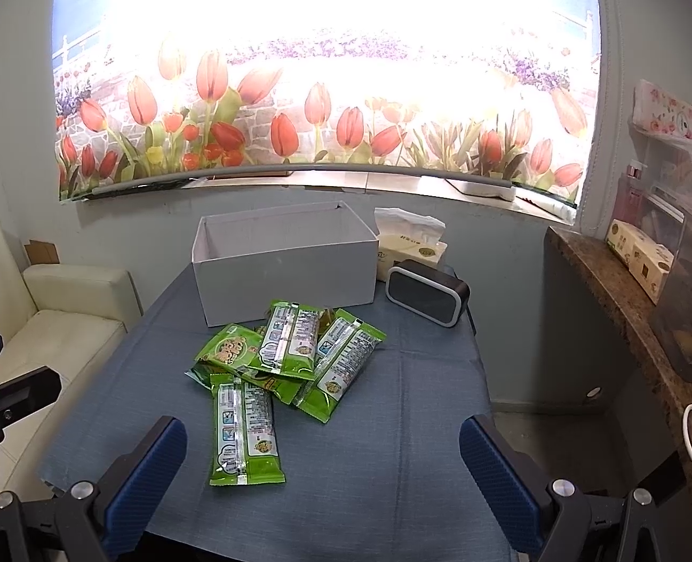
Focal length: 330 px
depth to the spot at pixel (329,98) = 0.624 m
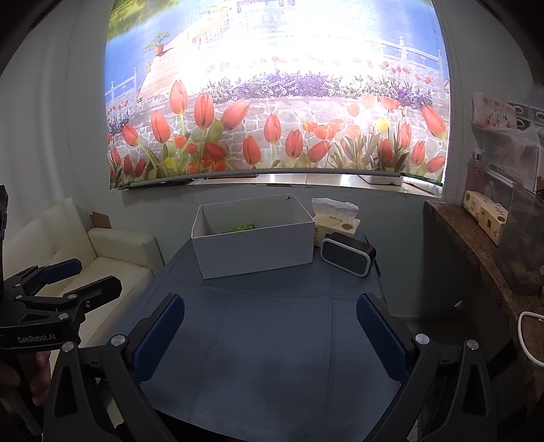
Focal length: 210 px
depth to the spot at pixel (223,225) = 0.650 m
